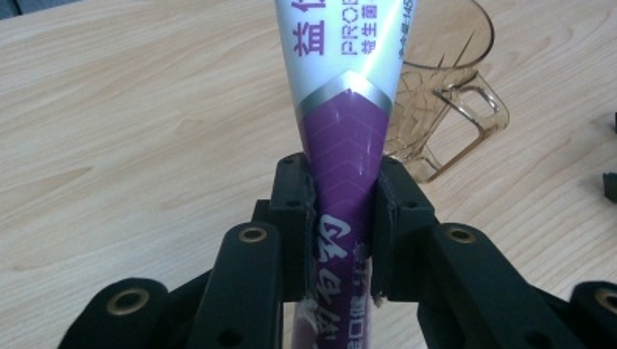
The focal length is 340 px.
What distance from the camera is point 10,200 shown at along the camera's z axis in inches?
8.68

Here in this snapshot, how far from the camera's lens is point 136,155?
24.3cm

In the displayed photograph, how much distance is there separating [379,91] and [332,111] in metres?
0.013

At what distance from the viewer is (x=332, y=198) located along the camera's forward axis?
8.9cm

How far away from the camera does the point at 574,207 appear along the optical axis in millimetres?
246

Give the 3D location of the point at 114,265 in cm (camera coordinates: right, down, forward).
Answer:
(-11.9, 5.6, 20.5)

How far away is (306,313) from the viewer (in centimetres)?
9.6

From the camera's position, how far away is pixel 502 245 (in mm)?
228

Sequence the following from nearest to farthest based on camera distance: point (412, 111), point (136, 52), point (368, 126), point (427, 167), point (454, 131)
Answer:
1. point (368, 126)
2. point (412, 111)
3. point (427, 167)
4. point (454, 131)
5. point (136, 52)

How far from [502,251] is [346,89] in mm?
201

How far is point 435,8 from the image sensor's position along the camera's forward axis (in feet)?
0.696

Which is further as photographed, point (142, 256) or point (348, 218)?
point (142, 256)

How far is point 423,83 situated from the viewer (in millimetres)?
176

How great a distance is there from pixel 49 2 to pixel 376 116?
1634mm

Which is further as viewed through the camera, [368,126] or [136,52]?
[136,52]

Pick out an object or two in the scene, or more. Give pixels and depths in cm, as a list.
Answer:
- tube [341,116]: 8.4 cm

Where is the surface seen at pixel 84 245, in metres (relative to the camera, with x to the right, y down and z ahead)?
(-0.141, 0.045, 0.210)

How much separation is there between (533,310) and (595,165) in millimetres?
286
